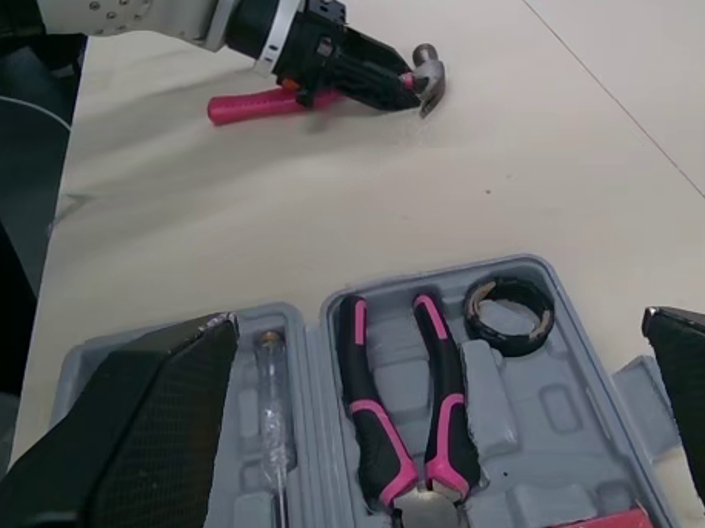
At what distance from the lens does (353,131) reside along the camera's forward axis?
43.7 centimetres

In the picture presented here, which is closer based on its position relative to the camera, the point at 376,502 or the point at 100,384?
the point at 100,384

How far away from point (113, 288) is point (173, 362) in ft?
1.007

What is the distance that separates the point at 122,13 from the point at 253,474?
0.273m

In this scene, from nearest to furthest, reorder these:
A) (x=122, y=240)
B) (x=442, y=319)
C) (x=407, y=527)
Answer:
1. (x=407, y=527)
2. (x=442, y=319)
3. (x=122, y=240)

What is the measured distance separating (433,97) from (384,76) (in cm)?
4.5

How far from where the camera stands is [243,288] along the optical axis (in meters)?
0.352

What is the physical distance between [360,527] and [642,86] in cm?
36.9

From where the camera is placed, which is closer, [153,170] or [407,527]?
[407,527]

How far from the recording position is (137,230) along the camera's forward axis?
0.392 meters

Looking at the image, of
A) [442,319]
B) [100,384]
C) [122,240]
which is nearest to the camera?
[100,384]

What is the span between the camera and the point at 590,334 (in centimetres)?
29.3

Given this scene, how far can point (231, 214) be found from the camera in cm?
39.6

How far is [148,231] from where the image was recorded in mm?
390

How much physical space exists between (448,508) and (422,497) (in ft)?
0.035

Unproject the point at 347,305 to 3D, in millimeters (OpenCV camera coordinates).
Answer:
(-2, 20, 291)

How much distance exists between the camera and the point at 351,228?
1.227 ft

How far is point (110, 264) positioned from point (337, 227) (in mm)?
140

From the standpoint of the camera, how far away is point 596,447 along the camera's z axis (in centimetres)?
24.3

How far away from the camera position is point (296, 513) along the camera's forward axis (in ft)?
0.783

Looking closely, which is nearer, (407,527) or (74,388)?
(407,527)

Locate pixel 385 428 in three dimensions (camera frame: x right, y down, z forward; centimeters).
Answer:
(1.4, 6.7, 24.5)

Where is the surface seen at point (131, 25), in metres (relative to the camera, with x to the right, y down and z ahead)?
(-0.133, -0.143, 0.370)
